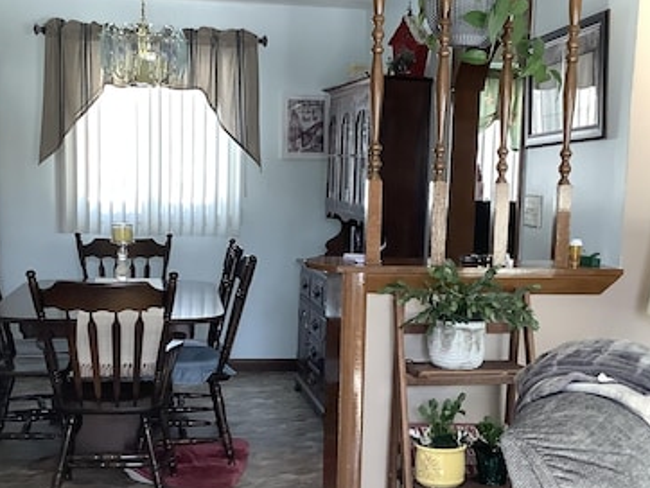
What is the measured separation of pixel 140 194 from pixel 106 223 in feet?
0.95

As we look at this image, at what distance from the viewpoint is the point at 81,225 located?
6176mm

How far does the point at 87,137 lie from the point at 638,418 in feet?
16.7

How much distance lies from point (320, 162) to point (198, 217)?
0.90m

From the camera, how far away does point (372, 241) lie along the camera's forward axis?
8.67 feet

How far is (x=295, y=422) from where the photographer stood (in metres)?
5.11

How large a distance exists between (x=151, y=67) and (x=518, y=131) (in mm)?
2265

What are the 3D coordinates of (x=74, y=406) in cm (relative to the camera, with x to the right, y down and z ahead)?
(-98, 64, 371)

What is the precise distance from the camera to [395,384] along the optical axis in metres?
2.66

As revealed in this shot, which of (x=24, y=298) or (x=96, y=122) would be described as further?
(x=96, y=122)

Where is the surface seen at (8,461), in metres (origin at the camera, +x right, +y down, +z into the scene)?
(-1.44, 0.99, 4.29)

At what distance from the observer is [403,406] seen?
2.52 meters

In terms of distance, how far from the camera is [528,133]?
3.83 metres

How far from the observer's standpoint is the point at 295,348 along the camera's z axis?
6.47 meters

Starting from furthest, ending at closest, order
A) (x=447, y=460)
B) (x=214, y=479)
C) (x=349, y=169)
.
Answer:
(x=349, y=169) > (x=214, y=479) > (x=447, y=460)

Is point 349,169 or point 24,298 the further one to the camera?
point 349,169

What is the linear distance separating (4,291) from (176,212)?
1226 millimetres

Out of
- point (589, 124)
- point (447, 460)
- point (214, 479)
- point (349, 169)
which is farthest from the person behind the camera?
point (349, 169)

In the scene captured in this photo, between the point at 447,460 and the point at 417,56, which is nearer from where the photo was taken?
the point at 447,460

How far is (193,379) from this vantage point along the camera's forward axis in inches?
172

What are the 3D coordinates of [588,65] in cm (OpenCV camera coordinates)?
(89, -60, 327)

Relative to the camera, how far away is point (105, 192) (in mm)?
6194

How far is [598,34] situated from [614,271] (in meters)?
0.86
